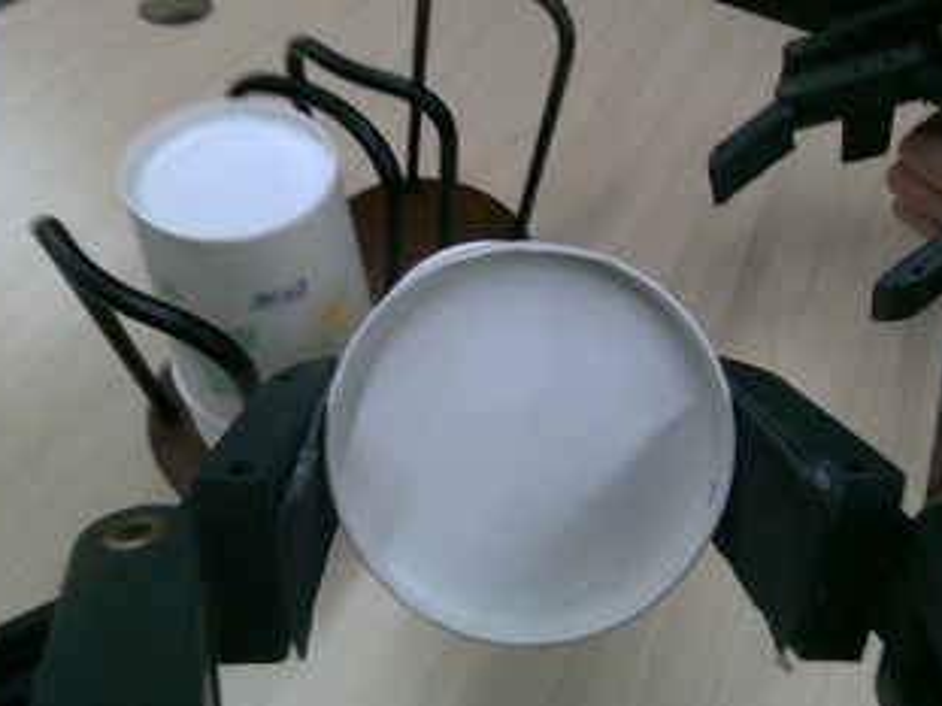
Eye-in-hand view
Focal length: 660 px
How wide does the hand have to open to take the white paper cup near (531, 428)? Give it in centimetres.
5.1 centimetres
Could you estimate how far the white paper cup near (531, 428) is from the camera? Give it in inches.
3.4 inches
